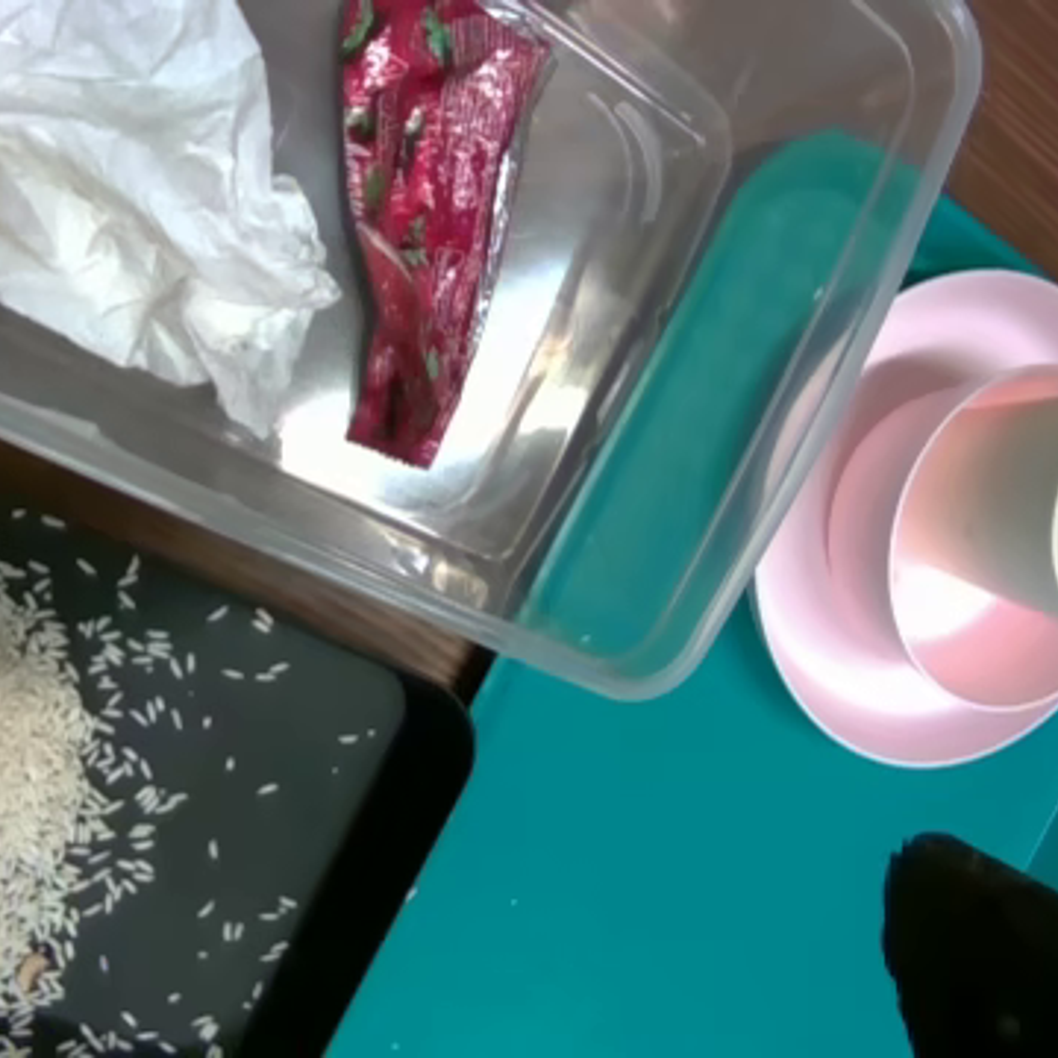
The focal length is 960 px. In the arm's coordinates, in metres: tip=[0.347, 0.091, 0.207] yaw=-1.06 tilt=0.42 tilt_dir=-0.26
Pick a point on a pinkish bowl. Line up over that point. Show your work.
Pinkish bowl: pixel (1009, 650)
Spot straight below the gripper: (232, 539)
Gap right in the image ~ 0.301 m
Gap up in the image ~ -0.056 m
Image right, in the arm's axes = (cos(yaw), sin(yaw)) = (cos(-1.06), sin(-1.06)) = (0.489, -0.872)
Image up, in the arm's axes = (-sin(yaw), cos(yaw)) = (0.872, 0.489)
Move = gap right * image right + gap up * image up = 0.301 * (0.489, -0.872) + (-0.056) * (0.872, 0.489) = (0.098, -0.290) m
New position = tip + move = (0.347, 0.091) + (0.098, -0.290) = (0.445, -0.199) m
Length of the move = sqrt(0.098**2 + (-0.290)**2) = 0.306 m
Lined up before moving (within 0.02 m)? 0.306 >= 0.02, so no
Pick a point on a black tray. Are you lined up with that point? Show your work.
Black tray: pixel (301, 736)
Spot straight below the gripper: (232, 539)
Gap right in the image ~ 0.021 m
Gap up in the image ~ -0.067 m
Image right, in the arm's axes = (cos(yaw), sin(yaw)) = (cos(-1.06), sin(-1.06)) = (0.489, -0.872)
Image up, in the arm's axes = (-sin(yaw), cos(yaw)) = (0.872, 0.489)
Move = gap right * image right + gap up * image up = 0.021 * (0.489, -0.872) + (-0.067) * (0.872, 0.489) = (-0.048, -0.051) m
New position = tip + move = (0.347, 0.091) + (-0.048, -0.051) = (0.299, 0.040) m
Length of the move = sqrt((-0.048)**2 + (-0.051)**2) = 0.070 m
Lined up (within 0.02 m)? 0.070 >= 0.02, so no
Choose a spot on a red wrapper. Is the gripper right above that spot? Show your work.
Red wrapper: pixel (427, 248)
Spot straight below the gripper: (232, 539)
Gap right in the image ~ 0.051 m
Gap up in the image ~ 0.084 m
Image right, in the arm's axes = (cos(yaw), sin(yaw)) = (cos(-1.06), sin(-1.06)) = (0.489, -0.872)
Image up, in the arm's axes = (-sin(yaw), cos(yaw)) = (0.872, 0.489)
Move = gap right * image right + gap up * image up = 0.051 * (0.489, -0.872) + 0.084 * (0.872, 0.489) = (0.098, -0.003) m
New position = tip + move = (0.347, 0.091) + (0.098, -0.003) = (0.445, 0.088) m
Length of the move = sqrt(0.098**2 + (-0.003)**2) = 0.098 m
Lined up (within 0.02 m)? 0.098 >= 0.02, so no
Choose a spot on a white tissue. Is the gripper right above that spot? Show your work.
White tissue: pixel (51, 180)
Spot straight below the gripper: (232, 539)
Gap right in the image ~ -0.045 m
Gap up in the image ~ 0.097 m
Image right, in the arm's axes = (cos(yaw), sin(yaw)) = (cos(-1.06), sin(-1.06)) = (0.489, -0.872)
Image up, in the arm's axes = (-sin(yaw), cos(yaw)) = (0.872, 0.489)
Move = gap right * image right + gap up * image up = -0.045 * (0.489, -0.872) + 0.097 * (0.872, 0.489) = (0.063, 0.087) m
New position = tip + move = (0.347, 0.091) + (0.063, 0.087) = (0.410, 0.178) m
Length of the move = sqrt(0.063**2 + 0.087**2) = 0.107 m
Lined up (within 0.02 m)? 0.107 >= 0.02, so no
